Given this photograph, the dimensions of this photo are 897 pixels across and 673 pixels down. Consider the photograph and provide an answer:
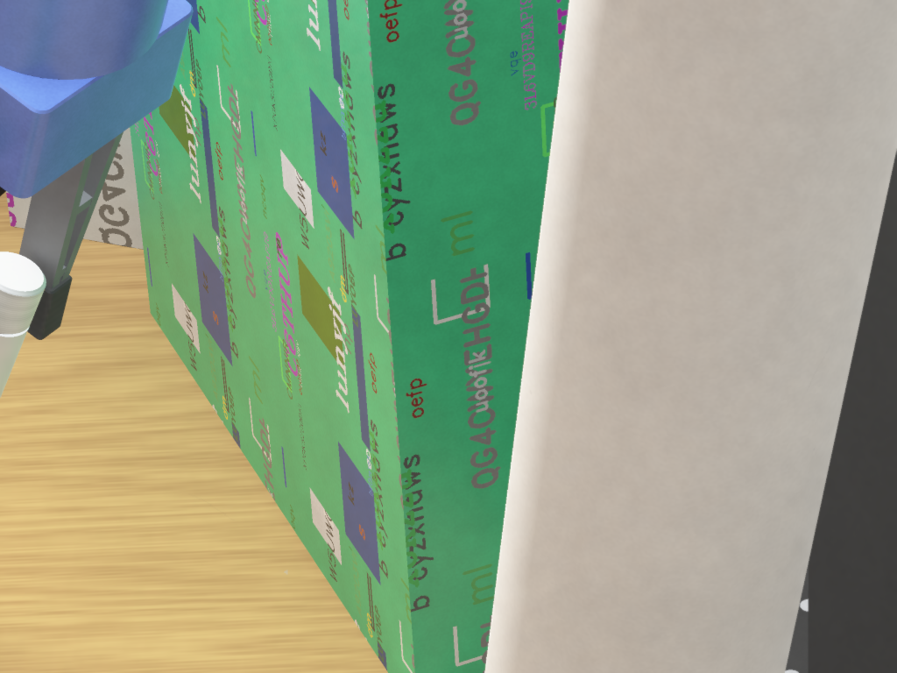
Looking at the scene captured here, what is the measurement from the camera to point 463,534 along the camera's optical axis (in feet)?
3.727

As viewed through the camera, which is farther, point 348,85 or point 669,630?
point 348,85

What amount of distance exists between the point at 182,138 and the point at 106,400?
4.09 inches

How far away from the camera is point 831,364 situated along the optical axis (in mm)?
673

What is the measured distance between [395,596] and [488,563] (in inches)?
1.12

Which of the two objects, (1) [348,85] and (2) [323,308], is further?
(2) [323,308]

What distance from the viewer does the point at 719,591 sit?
2.304 feet

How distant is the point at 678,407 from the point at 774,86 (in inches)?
2.86

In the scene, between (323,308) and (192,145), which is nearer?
(323,308)

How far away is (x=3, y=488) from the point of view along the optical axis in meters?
1.263

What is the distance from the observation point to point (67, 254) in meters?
1.099

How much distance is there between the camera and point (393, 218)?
106.9cm

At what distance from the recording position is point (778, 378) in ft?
2.178

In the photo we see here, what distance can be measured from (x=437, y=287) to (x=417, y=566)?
3.53 inches

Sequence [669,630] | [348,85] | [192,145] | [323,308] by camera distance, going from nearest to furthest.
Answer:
[669,630] < [348,85] < [323,308] < [192,145]

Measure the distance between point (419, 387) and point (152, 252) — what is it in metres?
0.226

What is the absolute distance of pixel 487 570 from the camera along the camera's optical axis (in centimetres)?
114.6

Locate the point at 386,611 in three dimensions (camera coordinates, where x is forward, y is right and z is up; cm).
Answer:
(116.6, -1.7, -7.7)

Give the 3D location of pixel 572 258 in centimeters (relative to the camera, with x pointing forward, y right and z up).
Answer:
(65.7, 2.0, 1.2)

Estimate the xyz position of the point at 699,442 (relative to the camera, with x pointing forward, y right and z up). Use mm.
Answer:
(672, 40, -17)

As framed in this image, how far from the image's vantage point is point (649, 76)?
0.618 metres

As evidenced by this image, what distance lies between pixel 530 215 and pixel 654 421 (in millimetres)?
419

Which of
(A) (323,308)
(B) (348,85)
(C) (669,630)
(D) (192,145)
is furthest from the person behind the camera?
(D) (192,145)
